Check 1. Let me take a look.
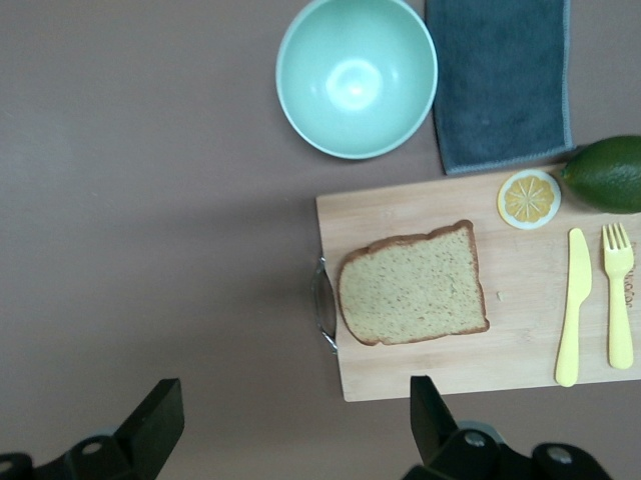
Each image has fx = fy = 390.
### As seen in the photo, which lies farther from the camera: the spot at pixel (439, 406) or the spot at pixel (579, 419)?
the spot at pixel (579, 419)

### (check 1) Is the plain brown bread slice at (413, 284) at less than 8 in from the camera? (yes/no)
no

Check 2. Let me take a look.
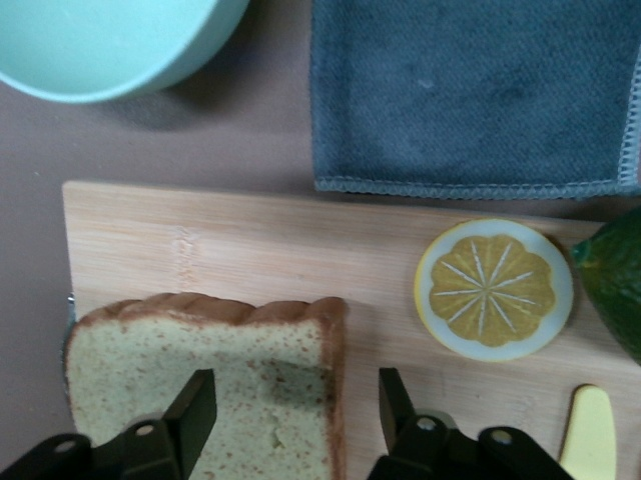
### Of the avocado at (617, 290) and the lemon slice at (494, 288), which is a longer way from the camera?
the lemon slice

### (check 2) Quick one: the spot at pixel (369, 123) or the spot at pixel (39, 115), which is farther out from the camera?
the spot at pixel (39, 115)

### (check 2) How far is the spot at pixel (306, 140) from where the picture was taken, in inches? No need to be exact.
~7 in

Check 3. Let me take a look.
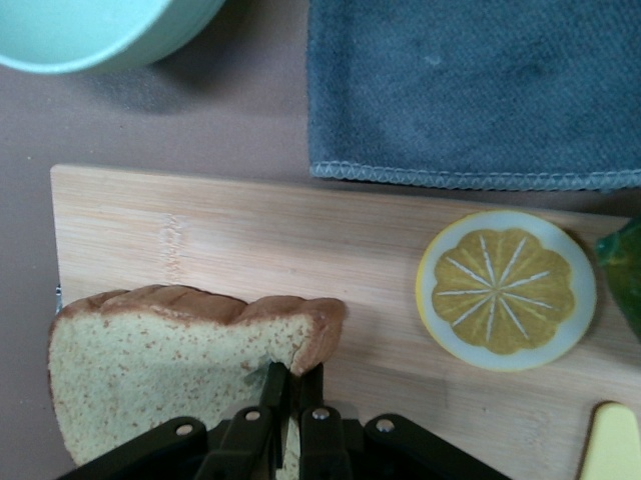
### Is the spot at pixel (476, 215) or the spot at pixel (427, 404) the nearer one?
the spot at pixel (476, 215)

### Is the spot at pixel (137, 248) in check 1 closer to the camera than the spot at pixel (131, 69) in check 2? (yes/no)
no

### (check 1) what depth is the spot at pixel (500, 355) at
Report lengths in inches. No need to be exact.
~16 in

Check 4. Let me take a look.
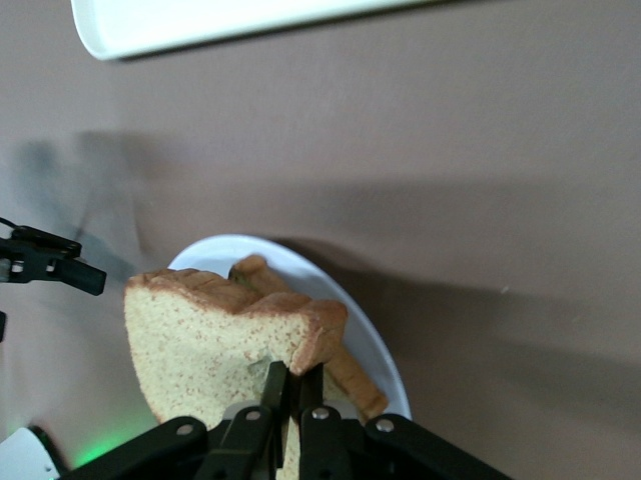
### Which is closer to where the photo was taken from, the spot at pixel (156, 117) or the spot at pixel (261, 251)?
the spot at pixel (261, 251)

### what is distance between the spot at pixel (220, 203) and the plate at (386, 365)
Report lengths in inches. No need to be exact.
~6 in

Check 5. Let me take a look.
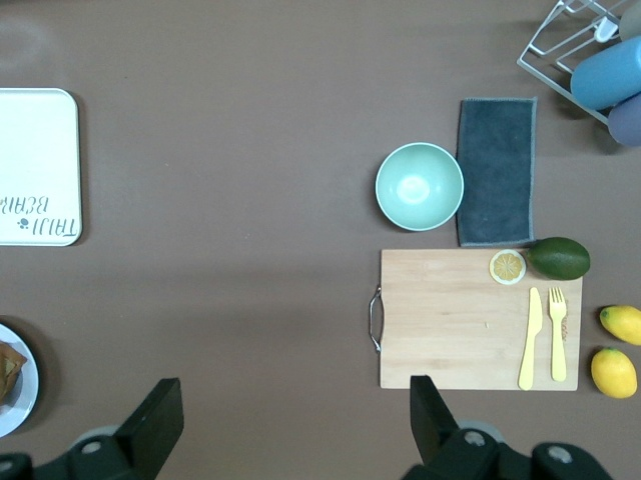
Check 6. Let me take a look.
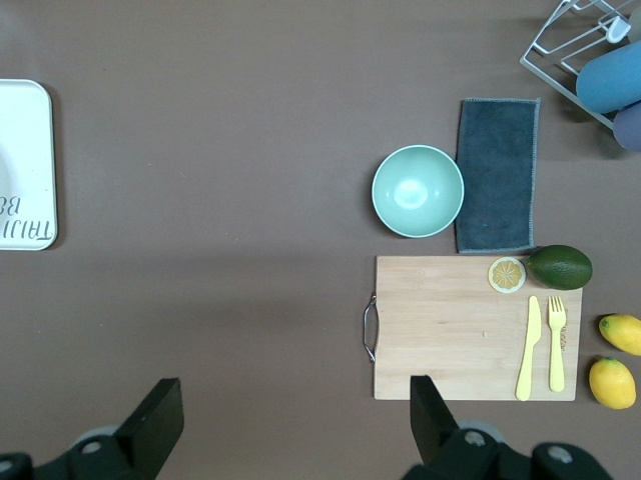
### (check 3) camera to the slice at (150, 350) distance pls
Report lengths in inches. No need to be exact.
~6 in

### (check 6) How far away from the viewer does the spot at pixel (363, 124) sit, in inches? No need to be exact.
~24 in

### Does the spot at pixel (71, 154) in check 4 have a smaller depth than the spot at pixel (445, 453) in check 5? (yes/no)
no

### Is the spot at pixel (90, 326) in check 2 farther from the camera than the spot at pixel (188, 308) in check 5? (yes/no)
no

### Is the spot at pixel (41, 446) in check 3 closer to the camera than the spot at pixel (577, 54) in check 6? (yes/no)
yes

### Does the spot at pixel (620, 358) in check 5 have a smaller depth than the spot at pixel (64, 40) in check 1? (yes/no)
no

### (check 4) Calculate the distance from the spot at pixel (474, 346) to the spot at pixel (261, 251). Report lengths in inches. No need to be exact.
~5 in

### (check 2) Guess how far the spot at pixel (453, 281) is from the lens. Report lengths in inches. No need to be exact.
~6 in

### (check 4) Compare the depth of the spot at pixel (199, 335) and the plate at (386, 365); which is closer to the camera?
the spot at pixel (199, 335)

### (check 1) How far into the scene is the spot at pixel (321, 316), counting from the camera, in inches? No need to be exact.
~17 in

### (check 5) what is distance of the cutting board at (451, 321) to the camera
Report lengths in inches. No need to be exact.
~25 in

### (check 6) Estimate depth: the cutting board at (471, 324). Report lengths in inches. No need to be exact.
~24 in

